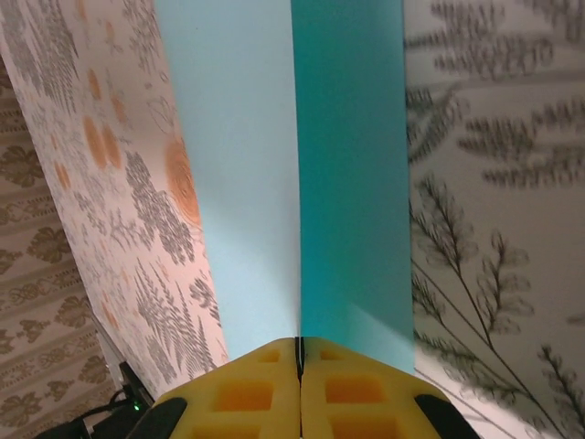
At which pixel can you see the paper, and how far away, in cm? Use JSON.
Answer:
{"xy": [238, 183], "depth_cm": 12.6}

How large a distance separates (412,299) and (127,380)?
0.533 metres

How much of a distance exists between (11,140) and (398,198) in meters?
0.686

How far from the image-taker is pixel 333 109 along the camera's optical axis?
8.3 centimetres

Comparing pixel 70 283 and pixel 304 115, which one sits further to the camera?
pixel 70 283

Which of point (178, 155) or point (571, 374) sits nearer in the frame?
point (571, 374)

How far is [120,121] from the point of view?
20.9 centimetres

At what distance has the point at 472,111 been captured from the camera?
6.5 cm

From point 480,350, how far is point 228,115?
98 mm

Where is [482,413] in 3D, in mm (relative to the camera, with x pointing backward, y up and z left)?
(-84, -47, -45)

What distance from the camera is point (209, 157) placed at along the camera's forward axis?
138mm

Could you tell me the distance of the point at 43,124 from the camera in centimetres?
41.4

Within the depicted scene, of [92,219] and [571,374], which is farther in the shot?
[92,219]

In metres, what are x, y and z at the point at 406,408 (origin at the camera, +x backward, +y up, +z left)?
(-0.059, -0.031, -0.019)

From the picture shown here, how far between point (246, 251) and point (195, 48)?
7.5 cm

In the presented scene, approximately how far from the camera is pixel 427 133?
7.3 cm

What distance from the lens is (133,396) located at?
472 mm

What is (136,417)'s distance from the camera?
0.441m
